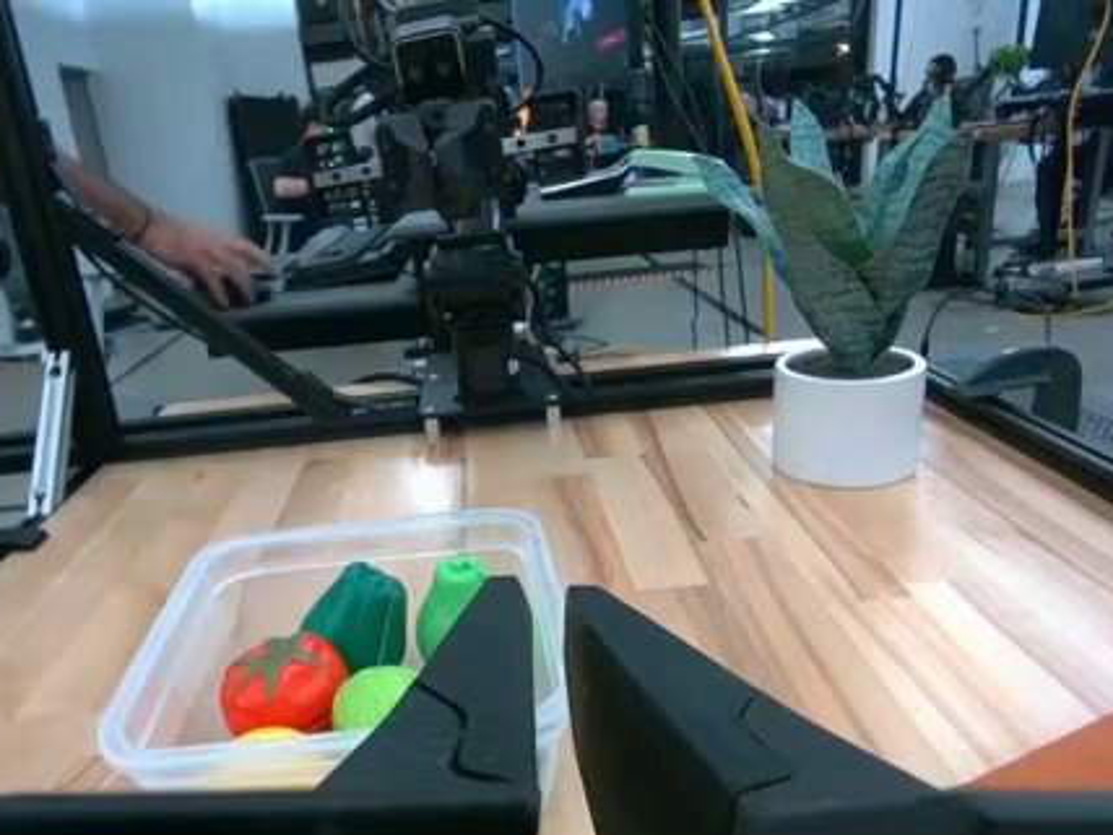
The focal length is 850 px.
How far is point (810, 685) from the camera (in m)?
0.380
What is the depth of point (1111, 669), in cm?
36.7
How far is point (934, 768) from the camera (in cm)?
32.6
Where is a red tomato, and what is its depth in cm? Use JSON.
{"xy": [282, 685], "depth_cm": 34.2}
